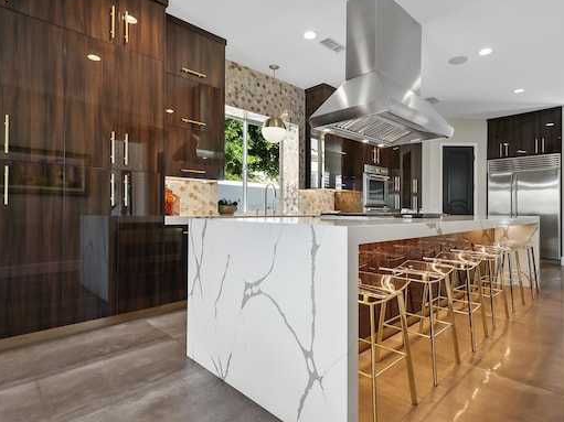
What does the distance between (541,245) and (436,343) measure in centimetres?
493

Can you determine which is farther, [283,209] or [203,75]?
[283,209]

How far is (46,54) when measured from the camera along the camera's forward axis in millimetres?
2429

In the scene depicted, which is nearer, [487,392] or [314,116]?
[487,392]

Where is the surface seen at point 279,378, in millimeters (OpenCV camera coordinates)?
(-7, 754, 1519)

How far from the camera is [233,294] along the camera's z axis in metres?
1.81

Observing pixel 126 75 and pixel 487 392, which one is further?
pixel 126 75

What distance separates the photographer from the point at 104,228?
106 inches

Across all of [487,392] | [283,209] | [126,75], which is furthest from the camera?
[283,209]

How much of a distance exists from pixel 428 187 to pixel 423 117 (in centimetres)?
411

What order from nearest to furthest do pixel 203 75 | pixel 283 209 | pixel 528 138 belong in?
pixel 203 75
pixel 283 209
pixel 528 138

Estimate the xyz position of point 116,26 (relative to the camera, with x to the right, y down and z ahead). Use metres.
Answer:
(-1.33, -1.49, 2.76)

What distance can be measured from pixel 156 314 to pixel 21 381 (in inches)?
48.0

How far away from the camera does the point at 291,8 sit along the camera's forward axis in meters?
3.02

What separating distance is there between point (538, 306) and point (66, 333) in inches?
163

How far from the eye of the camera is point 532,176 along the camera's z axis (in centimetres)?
582

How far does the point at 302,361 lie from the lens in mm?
1410

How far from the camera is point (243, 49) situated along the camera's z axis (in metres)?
3.86

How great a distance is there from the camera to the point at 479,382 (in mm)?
1796

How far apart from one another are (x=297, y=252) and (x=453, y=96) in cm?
501

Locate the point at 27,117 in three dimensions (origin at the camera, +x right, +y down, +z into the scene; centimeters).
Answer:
(-173, -64, 235)

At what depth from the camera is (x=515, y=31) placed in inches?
128

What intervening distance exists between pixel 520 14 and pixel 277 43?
235 centimetres
